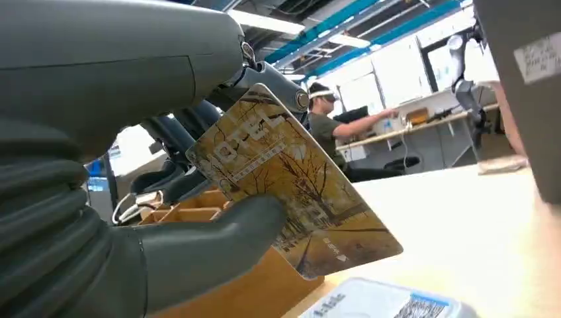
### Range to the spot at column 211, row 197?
0.279 m

